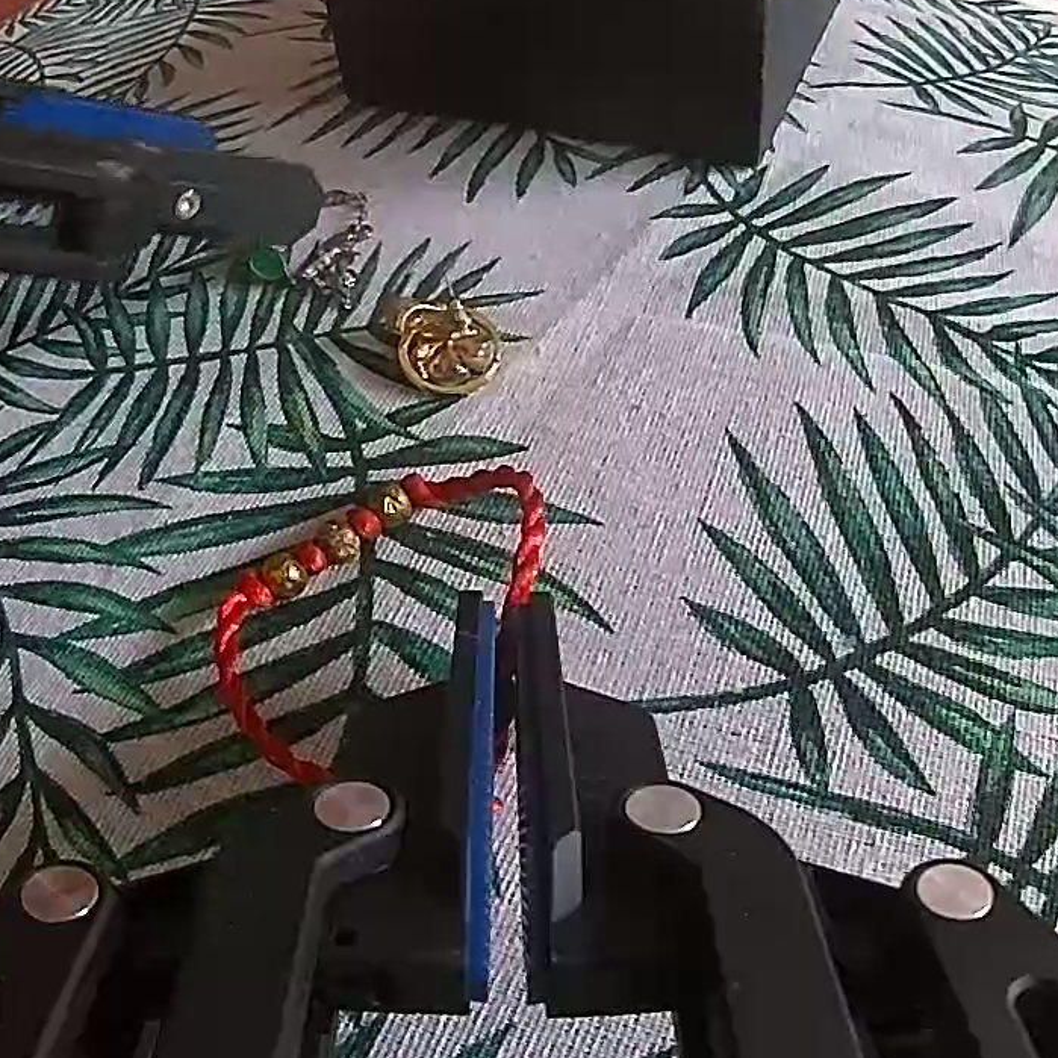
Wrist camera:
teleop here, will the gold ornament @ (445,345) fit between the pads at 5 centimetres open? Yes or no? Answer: yes
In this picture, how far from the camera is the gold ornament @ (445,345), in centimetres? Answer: about 18.4 centimetres
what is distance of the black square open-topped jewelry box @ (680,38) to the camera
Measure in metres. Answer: about 0.209 metres
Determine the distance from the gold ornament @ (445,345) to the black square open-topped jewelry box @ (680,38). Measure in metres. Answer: about 0.095 metres
